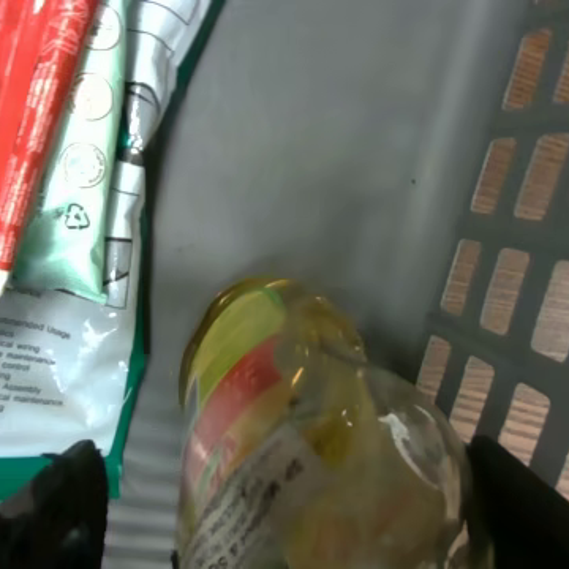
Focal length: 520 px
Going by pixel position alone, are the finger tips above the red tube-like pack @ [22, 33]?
no
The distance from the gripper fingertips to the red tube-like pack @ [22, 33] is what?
12.5 cm
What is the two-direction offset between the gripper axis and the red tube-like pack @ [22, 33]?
left by 7.0 cm, up by 7.3 cm
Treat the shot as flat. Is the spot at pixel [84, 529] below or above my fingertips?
below
